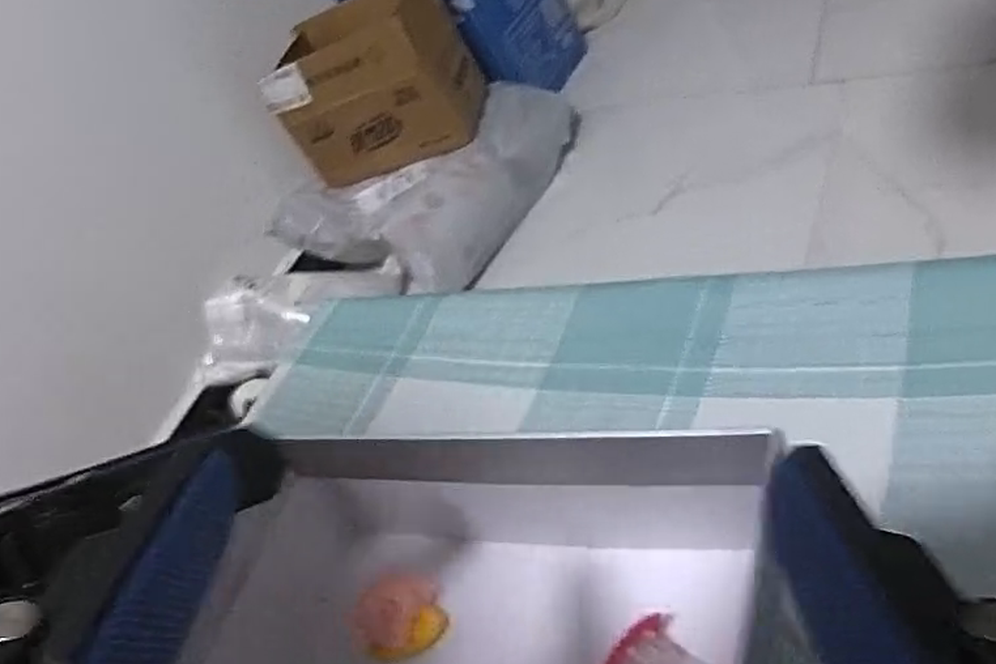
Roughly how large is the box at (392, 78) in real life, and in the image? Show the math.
Real size ≈ 29.4 cm
Opposite edges: (288, 130), (463, 43)
Apparent size = √((463 − 288)² + (130 − 43)²) = 195 px
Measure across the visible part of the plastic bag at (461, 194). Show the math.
Real size ≈ 40.6 cm
Opposite edges: (339, 261), (571, 135)
Apparent size = √((571 − 339)² + (261 − 135)²) = 264 px
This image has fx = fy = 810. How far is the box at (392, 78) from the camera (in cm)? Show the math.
Depth = focal length × real size / apparent size = 810 × 29.4 / 195 = 122.1 cm
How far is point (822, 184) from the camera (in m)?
0.95
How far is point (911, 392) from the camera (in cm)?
23.4
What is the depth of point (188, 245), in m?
1.12
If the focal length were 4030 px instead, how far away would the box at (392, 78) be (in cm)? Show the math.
Depth = focal length × real size / apparent size = 4030 × 29.4 / 195 = 607.6 cm
